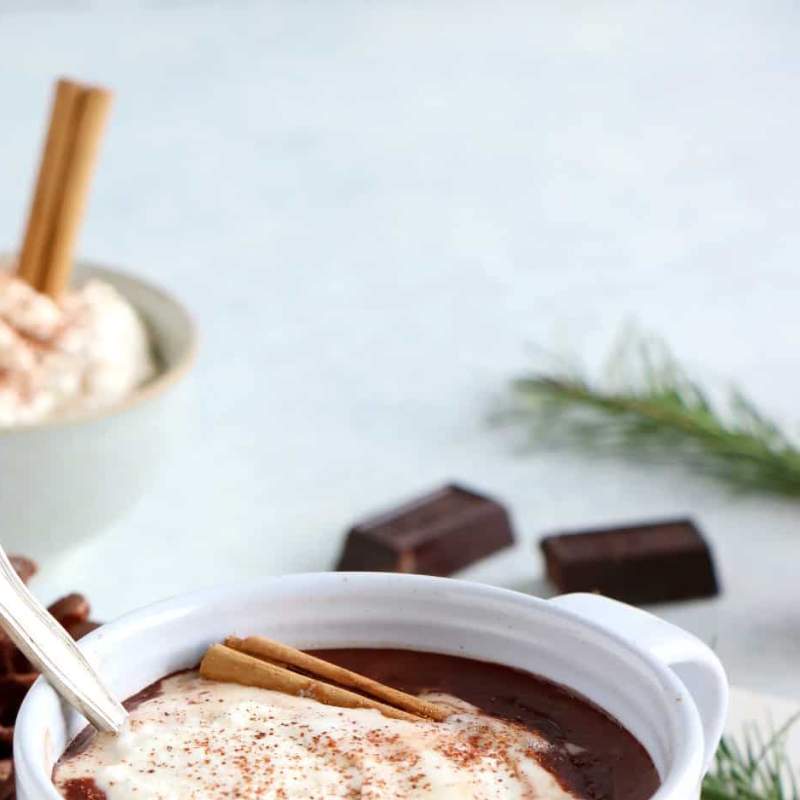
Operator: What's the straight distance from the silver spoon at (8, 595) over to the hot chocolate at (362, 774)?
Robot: The actual distance between the silver spoon at (8, 595) and the hot chocolate at (362, 774) is close to 6.5 cm.
